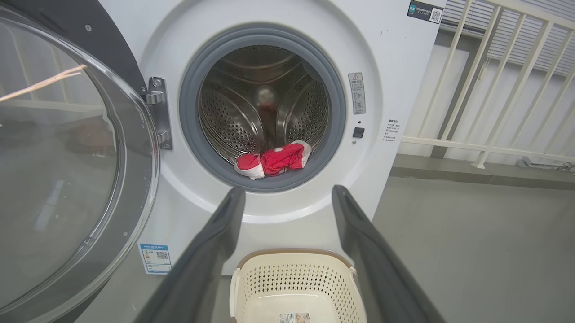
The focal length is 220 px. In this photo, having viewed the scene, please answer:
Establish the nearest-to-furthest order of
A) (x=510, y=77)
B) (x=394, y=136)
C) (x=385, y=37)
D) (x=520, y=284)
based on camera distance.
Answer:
(x=385, y=37), (x=394, y=136), (x=520, y=284), (x=510, y=77)

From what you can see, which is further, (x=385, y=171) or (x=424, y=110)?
(x=424, y=110)

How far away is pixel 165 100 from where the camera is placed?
401mm

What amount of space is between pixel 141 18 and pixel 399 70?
44.8cm

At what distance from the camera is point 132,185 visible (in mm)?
308

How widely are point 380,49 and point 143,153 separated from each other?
1.374 feet

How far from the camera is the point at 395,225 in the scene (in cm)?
96.3

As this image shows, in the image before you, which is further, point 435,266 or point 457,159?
point 457,159

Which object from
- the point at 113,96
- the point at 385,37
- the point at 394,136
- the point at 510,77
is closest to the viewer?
the point at 113,96

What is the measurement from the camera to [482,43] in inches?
48.25

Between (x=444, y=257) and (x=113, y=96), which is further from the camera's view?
(x=444, y=257)

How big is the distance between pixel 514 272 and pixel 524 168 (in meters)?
1.382

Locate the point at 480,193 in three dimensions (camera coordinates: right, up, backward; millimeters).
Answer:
(1222, -127, -1351)

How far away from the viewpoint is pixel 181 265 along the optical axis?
66 millimetres

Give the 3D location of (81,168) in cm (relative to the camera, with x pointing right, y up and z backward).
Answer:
(-26.6, 0.6, -27.2)

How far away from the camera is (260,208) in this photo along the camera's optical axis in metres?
0.535

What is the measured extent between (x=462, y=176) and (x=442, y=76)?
0.694m

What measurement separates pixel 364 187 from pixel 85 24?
54.0cm

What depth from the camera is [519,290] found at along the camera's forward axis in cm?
70.5

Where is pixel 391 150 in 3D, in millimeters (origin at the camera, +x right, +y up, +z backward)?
(226, 49, -477)

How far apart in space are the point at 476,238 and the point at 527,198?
84.4 cm

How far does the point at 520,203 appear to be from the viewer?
1277mm

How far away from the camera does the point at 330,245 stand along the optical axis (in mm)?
593
